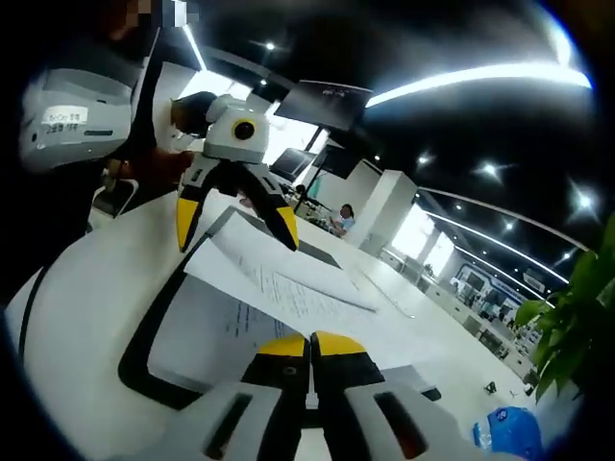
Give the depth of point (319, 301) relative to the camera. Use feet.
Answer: Around 0.9 feet.
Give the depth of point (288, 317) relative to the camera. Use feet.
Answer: Around 0.6 feet.
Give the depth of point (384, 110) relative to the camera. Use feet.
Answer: Around 9.4 feet.
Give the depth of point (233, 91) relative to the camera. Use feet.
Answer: Around 12.1 feet.
